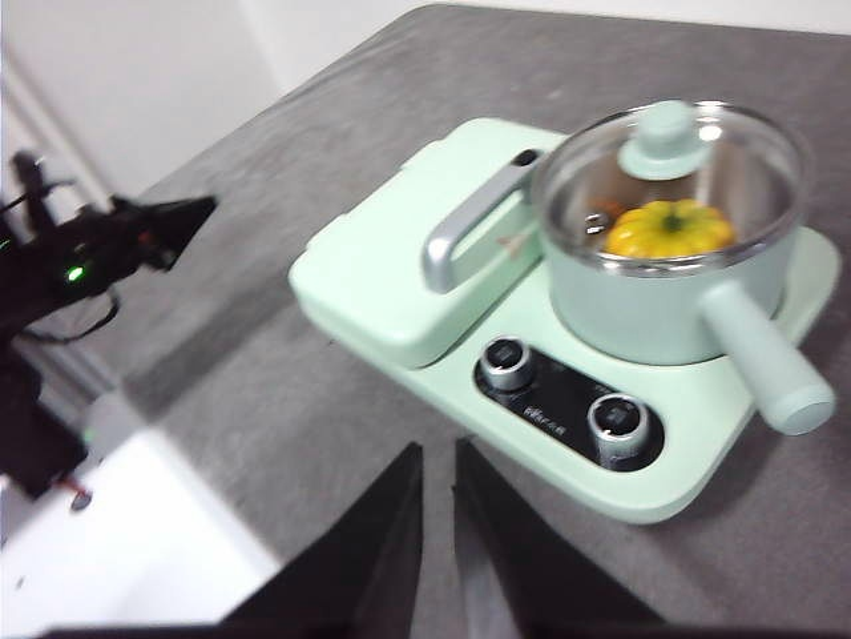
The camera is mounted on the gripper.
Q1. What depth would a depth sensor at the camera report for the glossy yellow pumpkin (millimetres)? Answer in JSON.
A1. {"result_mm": 385}

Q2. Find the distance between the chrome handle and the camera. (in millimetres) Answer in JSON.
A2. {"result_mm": 439}

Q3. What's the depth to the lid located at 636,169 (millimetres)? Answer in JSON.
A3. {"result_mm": 354}

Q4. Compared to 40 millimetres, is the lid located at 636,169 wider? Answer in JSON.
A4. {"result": true}

